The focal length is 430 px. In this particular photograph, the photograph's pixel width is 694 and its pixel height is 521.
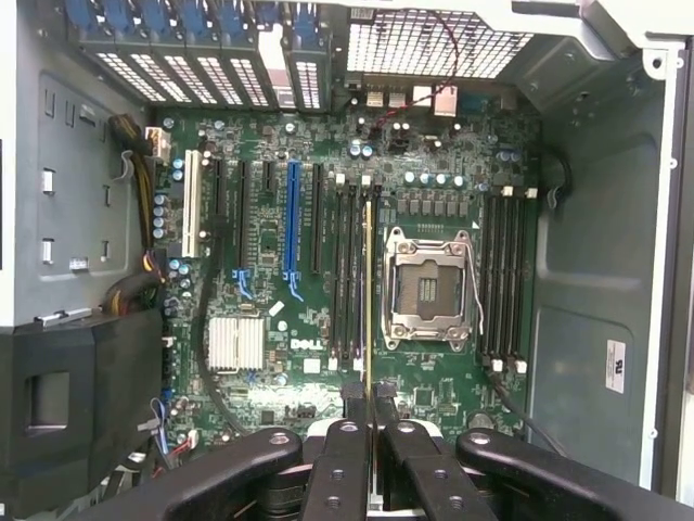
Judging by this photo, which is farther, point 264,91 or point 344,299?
point 344,299

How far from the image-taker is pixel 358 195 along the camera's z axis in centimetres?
35.4

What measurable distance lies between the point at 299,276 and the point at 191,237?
93 mm

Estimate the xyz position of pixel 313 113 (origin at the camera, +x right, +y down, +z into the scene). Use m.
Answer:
(-0.027, -0.127, 0.355)

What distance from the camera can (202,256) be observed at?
0.354 metres

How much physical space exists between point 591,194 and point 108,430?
1.149 feet

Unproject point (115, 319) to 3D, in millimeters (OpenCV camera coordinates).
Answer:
(-145, 34, 266)

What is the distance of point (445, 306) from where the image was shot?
0.360m

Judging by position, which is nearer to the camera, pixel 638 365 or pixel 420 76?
pixel 638 365

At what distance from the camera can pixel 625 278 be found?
25.2 centimetres

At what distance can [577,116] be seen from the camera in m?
0.301

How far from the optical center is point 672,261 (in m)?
0.214

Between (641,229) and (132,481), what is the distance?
0.390 metres

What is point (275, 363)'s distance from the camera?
36.0 cm

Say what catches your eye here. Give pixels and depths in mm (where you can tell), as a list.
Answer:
- ram (369,293)
- empty CPU socket (433,289): 359 mm

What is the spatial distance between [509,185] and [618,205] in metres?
0.107

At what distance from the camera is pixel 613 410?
0.257 meters

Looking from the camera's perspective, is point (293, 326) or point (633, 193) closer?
point (633, 193)
